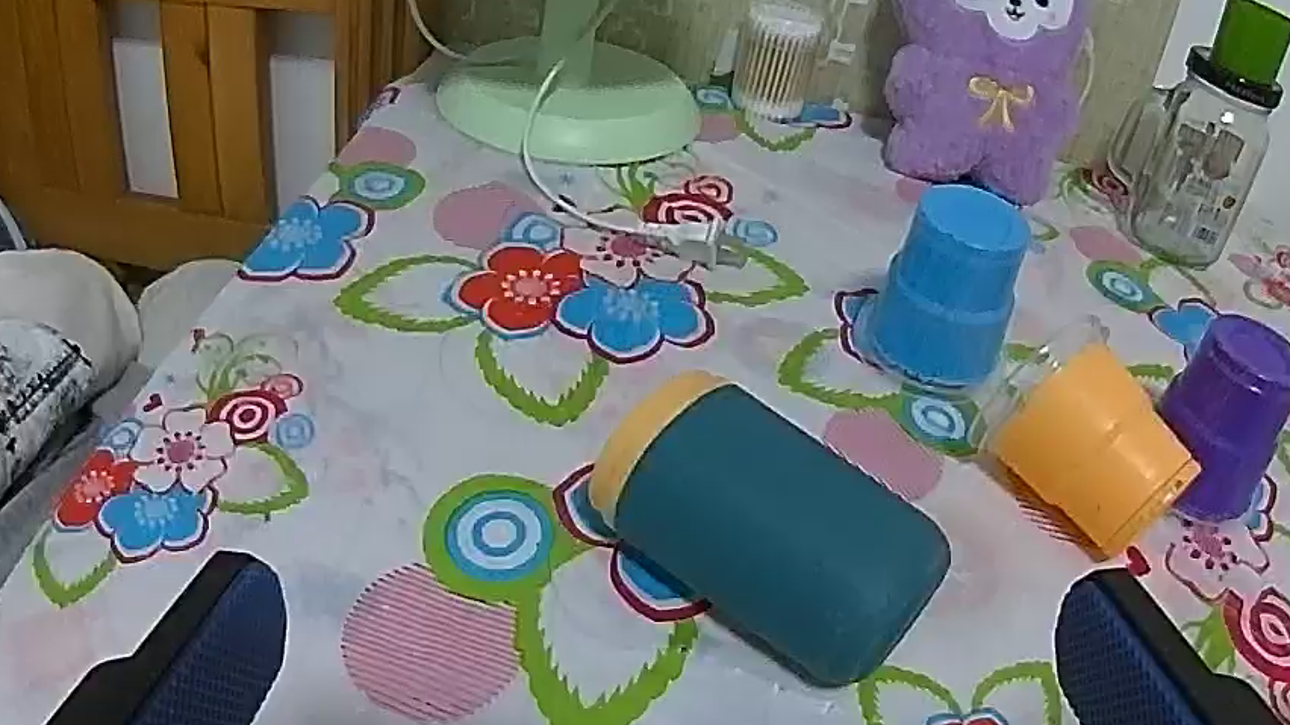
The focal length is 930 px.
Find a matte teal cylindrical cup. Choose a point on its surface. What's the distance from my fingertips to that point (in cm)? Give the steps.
Where the fingertips would meet: at (663, 536), depth: about 13.1 cm
Matte teal cylindrical cup: at (778, 525), depth: about 27.4 cm
Ahead = object depth - fingertip depth = 27.4 - 13.1 = 14.3 cm
Right of the fingertips: about 3.5 cm
Down from the fingertips: about 3.5 cm
Distance = sqrt(ahead^2 + right^2 + down^2) = sqrt(14.3^2 + 3.5^2 + 3.5^2) = 15.1 cm
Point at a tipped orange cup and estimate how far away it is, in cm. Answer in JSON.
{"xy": [1089, 450], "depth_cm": 33.0}
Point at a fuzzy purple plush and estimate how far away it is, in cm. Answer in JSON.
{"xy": [990, 41], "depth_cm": 56.4}
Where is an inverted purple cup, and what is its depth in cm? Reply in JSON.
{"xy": [1233, 412], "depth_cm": 34.1}
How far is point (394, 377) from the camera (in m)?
0.372
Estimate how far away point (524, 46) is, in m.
0.638
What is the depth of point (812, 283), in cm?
48.2
